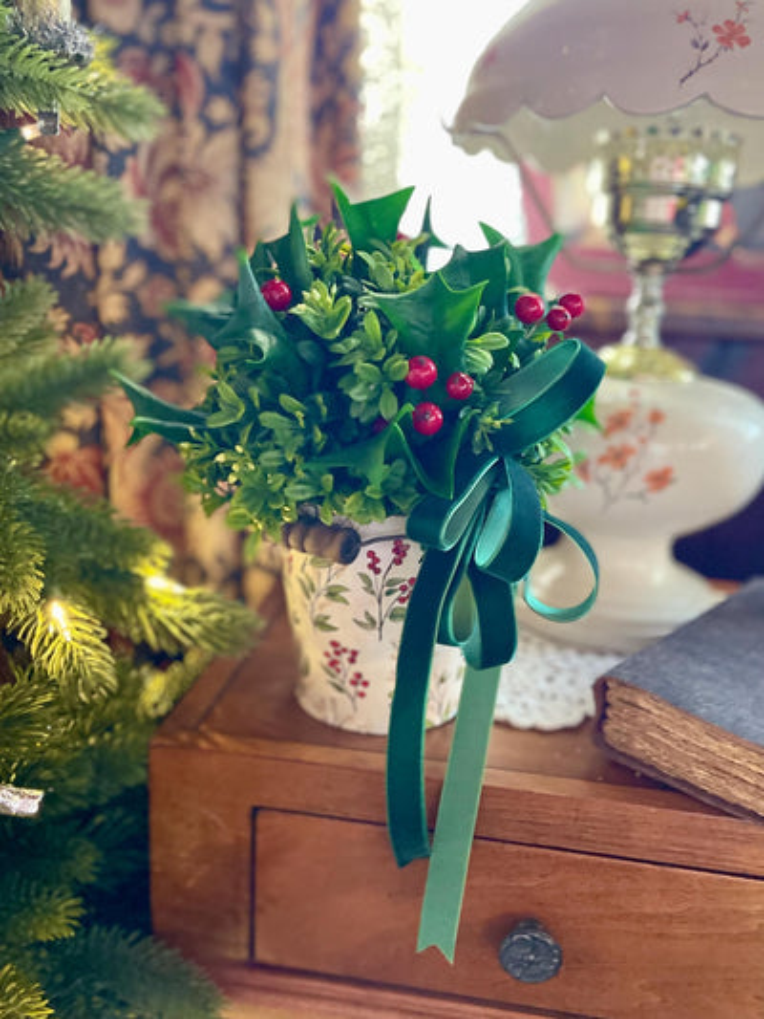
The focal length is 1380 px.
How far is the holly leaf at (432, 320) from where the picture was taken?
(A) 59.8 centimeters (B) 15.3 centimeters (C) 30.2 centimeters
(A) 59.8 centimeters
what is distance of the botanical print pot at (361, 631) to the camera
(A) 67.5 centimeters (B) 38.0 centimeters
(A) 67.5 centimeters
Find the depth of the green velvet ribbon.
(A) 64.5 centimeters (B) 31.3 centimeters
(A) 64.5 centimeters
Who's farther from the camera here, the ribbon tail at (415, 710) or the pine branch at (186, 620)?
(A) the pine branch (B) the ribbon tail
(A) the pine branch
